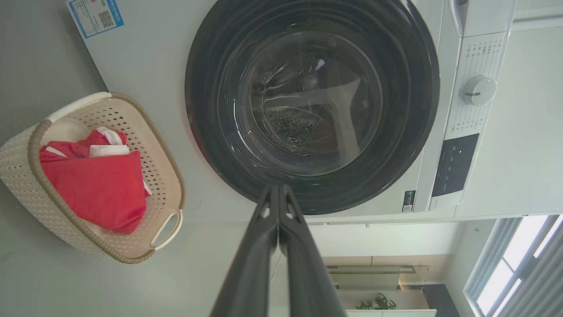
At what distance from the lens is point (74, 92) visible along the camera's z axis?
14.19 inches

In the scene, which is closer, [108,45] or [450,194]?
[108,45]

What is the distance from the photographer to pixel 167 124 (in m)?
0.37

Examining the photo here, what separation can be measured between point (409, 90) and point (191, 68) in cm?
32.3

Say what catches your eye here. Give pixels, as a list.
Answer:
- door (312, 106)

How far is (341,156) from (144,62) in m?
0.36

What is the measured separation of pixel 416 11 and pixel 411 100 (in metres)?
0.12

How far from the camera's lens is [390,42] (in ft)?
0.94

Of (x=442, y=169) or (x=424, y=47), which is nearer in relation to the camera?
(x=424, y=47)

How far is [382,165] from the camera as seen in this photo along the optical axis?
0.37 m

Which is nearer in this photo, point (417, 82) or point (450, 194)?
point (417, 82)

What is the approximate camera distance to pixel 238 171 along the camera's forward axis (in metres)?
0.41

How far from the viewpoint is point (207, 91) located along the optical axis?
1.110ft

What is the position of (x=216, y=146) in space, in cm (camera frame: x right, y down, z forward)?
(-11.7, -1.6, 39.0)

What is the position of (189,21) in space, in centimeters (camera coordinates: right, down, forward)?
(-12.6, -18.3, 28.8)

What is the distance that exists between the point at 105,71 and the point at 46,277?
36.4cm

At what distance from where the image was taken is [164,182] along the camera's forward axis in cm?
40.9

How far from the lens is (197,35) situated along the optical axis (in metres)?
0.29
